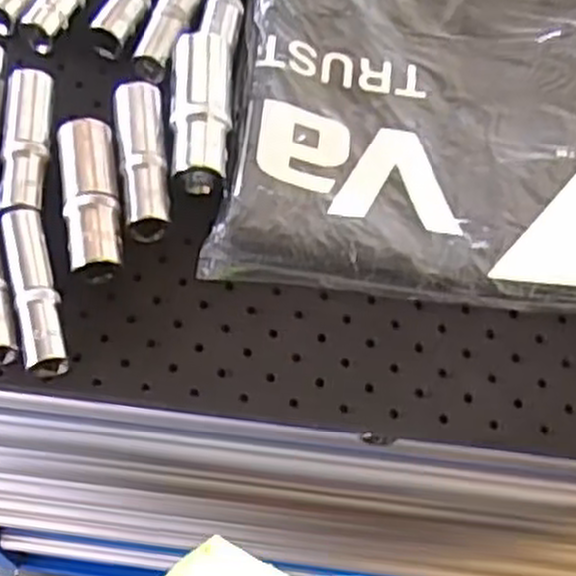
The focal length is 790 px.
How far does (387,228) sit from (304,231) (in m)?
0.041

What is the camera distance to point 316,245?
0.378 meters

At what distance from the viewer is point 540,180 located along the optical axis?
421mm

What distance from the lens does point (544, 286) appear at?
1.266ft

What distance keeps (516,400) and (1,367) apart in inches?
9.26

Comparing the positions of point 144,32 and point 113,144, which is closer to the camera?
point 113,144

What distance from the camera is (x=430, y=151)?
422 mm

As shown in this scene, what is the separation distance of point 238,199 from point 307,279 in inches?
1.95

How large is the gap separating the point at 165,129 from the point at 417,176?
126 mm

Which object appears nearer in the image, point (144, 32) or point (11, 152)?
point (11, 152)

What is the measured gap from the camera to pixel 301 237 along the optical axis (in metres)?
0.377

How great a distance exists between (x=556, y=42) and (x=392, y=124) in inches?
4.19

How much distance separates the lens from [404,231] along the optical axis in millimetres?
392

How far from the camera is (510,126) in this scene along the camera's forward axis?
437mm

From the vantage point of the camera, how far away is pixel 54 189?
1.226 ft

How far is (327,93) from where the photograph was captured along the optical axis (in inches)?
16.66

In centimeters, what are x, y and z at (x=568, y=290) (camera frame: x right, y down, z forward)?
(12.6, 0.3, 38.7)

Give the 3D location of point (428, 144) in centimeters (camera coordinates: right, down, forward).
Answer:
(6.8, -7.0, 42.4)

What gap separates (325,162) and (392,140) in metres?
0.038

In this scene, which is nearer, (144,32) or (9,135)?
(9,135)

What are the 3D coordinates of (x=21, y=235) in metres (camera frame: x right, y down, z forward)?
(-0.124, -0.025, 0.361)
